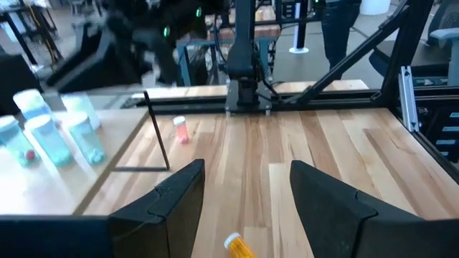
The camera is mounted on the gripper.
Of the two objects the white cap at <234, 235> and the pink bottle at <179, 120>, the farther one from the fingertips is the pink bottle.
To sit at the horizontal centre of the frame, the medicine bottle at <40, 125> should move right.
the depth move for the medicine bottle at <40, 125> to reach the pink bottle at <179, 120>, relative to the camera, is farther
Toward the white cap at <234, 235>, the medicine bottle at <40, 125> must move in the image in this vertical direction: down.
